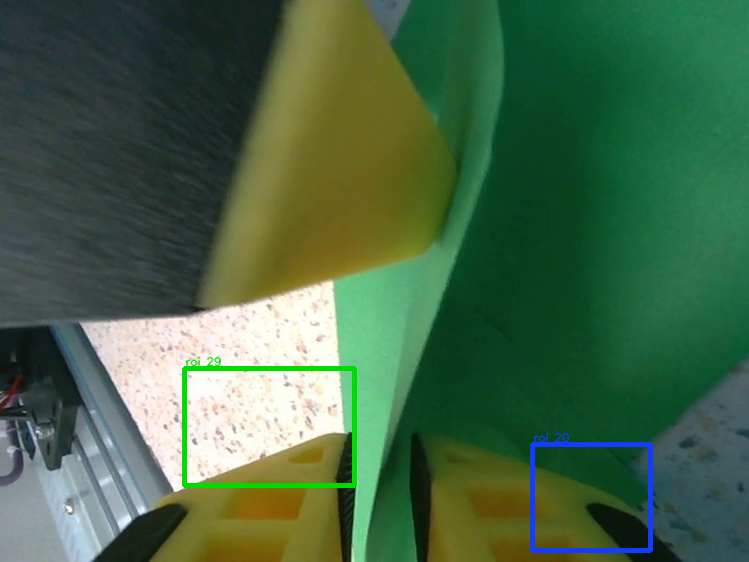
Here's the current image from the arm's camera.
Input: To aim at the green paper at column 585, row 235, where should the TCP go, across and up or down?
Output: Right: 3.7 cm; up: 4.3 cm.
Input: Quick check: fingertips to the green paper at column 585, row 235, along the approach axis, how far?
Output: 1.2 cm.
